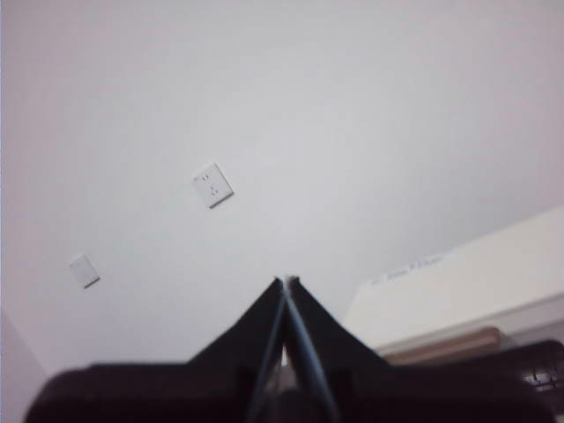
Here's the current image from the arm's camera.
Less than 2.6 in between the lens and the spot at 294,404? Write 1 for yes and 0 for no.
0
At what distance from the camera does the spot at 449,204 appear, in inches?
31.9
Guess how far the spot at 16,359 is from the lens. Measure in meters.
1.464
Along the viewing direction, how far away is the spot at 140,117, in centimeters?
103.5
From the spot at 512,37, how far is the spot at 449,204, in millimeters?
324
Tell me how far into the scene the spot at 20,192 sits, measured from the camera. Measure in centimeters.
123.4
